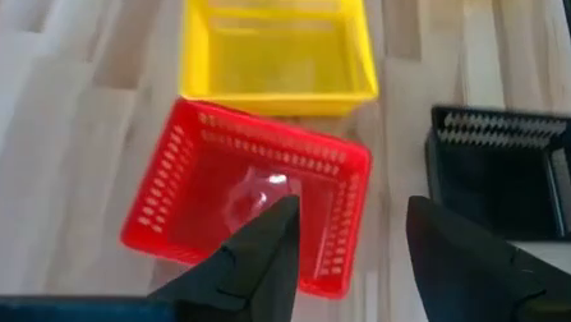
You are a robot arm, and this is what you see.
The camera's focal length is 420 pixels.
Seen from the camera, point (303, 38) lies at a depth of 40 centimetres.
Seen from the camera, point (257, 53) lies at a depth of 39 centimetres.
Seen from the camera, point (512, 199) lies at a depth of 37 centimetres.
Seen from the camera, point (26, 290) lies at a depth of 32 centimetres.
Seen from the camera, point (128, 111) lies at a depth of 37 centimetres.
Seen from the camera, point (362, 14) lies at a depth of 36 centimetres.
